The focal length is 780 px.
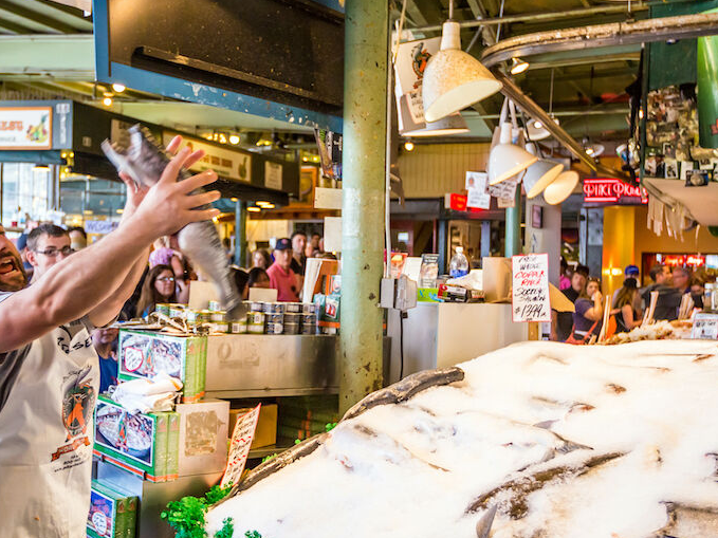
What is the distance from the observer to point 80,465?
2.11 m

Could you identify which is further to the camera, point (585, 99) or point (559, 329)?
point (585, 99)

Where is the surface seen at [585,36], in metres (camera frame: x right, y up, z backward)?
(1.45, 1.50, -5.26)

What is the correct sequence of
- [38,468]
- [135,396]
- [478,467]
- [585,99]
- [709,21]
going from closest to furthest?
[38,468]
[478,467]
[135,396]
[709,21]
[585,99]

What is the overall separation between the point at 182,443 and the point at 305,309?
102cm

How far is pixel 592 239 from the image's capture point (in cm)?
1826

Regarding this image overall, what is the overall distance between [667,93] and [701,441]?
5.91m

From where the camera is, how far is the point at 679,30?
16.5 ft

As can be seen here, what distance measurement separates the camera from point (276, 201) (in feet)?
44.6

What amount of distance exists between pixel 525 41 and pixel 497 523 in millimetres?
3761

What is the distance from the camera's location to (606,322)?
5023 mm

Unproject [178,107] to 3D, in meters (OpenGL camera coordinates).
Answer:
(-3.22, 2.87, -13.64)

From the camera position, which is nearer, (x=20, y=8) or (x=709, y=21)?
(x=709, y=21)

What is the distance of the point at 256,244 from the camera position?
1937cm

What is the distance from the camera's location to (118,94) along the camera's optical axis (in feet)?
42.4

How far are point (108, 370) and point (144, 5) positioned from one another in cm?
215

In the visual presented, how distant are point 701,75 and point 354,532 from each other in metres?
5.75

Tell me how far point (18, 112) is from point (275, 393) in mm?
7619

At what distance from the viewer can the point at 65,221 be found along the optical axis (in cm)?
1176

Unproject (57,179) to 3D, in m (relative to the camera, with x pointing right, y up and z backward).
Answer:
(-5.59, 1.67, -14.02)

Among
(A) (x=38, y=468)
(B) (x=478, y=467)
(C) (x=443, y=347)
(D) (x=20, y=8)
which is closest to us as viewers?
(A) (x=38, y=468)

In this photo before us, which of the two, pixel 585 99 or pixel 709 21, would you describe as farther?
pixel 585 99

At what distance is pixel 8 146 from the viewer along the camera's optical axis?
9.50 metres
